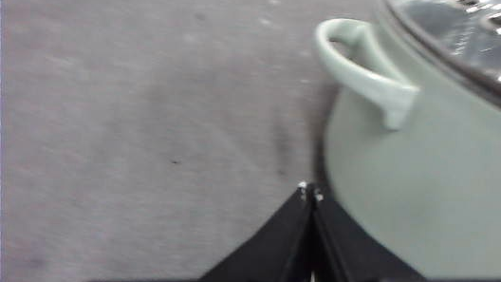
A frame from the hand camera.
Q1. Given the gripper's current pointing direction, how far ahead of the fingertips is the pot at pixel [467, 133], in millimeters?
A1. Approx. 48 millimeters.

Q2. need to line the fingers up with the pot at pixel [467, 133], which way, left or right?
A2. I'd say right.

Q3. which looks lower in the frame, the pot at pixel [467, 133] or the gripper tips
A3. In the frame, the gripper tips appear lower than the pot at pixel [467, 133].

